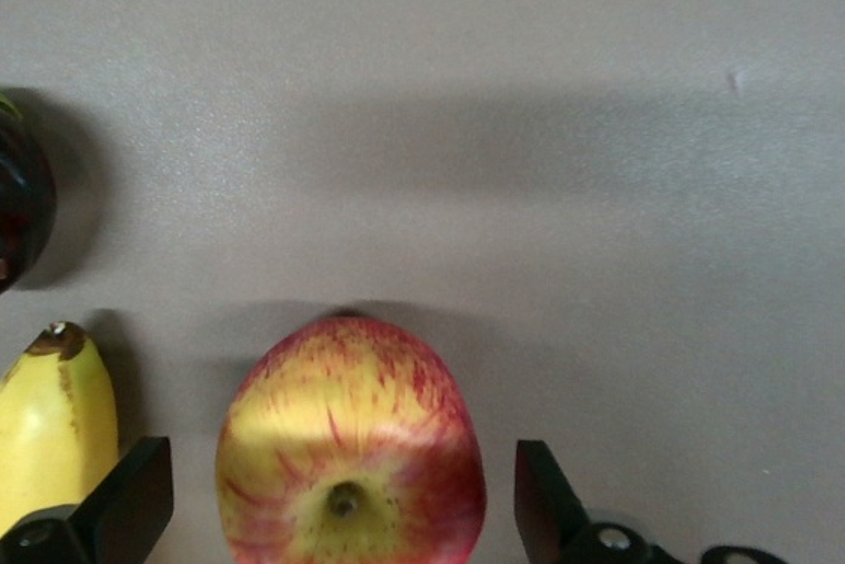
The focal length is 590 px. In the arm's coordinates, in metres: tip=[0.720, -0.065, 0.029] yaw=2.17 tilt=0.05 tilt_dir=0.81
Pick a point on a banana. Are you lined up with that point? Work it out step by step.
Banana: pixel (45, 445)
Spot straight below the gripper: (343, 471)
Error right in the picture ≈ -0.084 m
Error up in the picture ≈ 0.009 m
Picture right, in the arm's axes = (cos(yaw), sin(yaw)) = (cos(2.17), sin(2.17)) = (-0.564, 0.826)
Picture up, in the arm's axes = (-sin(yaw), cos(yaw)) = (-0.826, -0.564)
Move = error right × picture right + error up × picture up = -0.084 × (-0.564, 0.826) + 0.009 × (-0.826, -0.564) = (0.040, -0.074) m
Target = tip + move = (0.720, -0.065) + (0.040, -0.074) = (0.760, -0.139) m
Distance to move = √(0.040² + (-0.074)²) = 0.084 m
Lined up (within 0.02 m)? 0.084 ≥ 0.02, so no
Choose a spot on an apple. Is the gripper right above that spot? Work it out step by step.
Apple: pixel (348, 475)
Spot straight below the gripper: (343, 471)
Error right in the picture ≈ 0.004 m
Error up in the picture ≈ 0.016 m
Picture right, in the arm's axes = (cos(yaw), sin(yaw)) = (cos(2.17), sin(2.17)) = (-0.564, 0.826)
Picture up, in the arm's axes = (-sin(yaw), cos(yaw)) = (-0.826, -0.564)
Move = error right × picture right + error up × picture up = 0.004 × (-0.564, 0.826) + 0.016 × (-0.826, -0.564) = (-0.015, -0.006) m
Target = tip + move = (0.720, -0.065) + (-0.015, -0.006) = (0.705, -0.071) m
Distance to move = √((-0.015)² + (-0.006)²) = 0.016 m
Lined up (within 0.02 m)? 0.016 < 0.02, so yes
